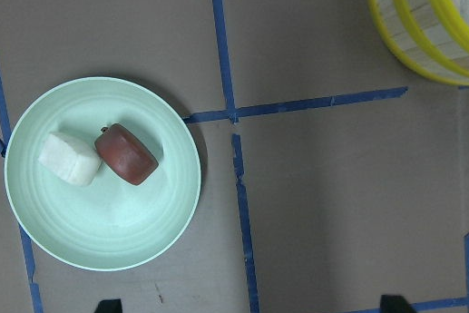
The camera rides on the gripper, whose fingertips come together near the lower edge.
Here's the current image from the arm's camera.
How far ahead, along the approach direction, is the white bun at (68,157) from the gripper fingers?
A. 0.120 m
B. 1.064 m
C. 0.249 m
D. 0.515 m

C. 0.249 m

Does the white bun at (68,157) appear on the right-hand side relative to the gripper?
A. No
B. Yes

A. No

